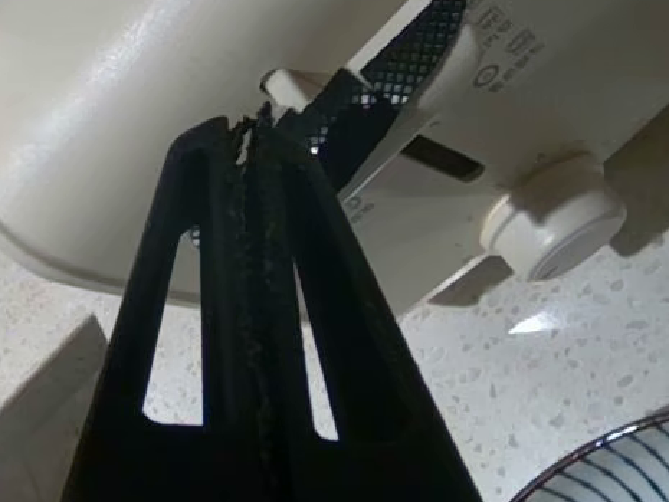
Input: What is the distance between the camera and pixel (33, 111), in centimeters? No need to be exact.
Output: about 15 centimetres
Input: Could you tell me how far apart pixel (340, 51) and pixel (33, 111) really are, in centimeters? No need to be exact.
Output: about 5 centimetres
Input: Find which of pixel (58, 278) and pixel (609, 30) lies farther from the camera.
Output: pixel (609, 30)
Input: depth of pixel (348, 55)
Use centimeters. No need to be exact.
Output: about 15 centimetres
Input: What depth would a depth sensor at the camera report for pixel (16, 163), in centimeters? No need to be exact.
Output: about 15 centimetres
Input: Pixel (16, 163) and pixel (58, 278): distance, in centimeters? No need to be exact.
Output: about 3 centimetres
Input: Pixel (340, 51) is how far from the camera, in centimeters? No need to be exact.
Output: about 15 centimetres
